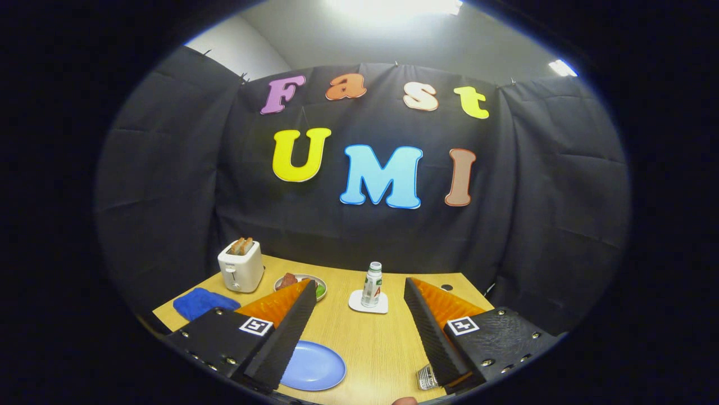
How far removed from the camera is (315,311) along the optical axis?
51.8 cm

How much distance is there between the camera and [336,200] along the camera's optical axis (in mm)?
819

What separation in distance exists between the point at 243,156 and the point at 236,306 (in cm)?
88.2

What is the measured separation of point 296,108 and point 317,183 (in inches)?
19.48

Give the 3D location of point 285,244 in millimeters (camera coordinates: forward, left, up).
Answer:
(881, 408, -205)

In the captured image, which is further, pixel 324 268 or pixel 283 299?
pixel 324 268

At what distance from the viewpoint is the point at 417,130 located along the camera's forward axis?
0.738 m

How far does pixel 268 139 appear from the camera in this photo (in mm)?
820

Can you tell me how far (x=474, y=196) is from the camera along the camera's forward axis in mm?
742

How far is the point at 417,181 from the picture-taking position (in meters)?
0.768

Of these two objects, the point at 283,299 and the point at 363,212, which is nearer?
the point at 283,299

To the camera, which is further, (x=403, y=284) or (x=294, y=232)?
(x=294, y=232)

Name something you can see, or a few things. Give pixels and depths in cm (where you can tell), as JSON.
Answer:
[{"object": "wooden tabletop", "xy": [376, 342], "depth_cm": 38.0}, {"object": "white toaster", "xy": [241, 266], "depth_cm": 50.4}, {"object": "blue plate", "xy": [314, 367]}, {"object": "blue cloth", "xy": [204, 302]}, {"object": "wire cutlery holder", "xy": [427, 377]}, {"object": "bowl", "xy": [321, 290], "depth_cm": 62.3}]

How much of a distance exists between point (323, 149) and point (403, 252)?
2.166ft

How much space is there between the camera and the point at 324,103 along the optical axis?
76.5cm

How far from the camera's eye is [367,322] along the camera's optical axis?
480 millimetres

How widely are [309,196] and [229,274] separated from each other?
0.530 m

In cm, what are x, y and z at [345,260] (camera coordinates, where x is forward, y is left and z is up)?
(85.6, 8.7, -28.1)
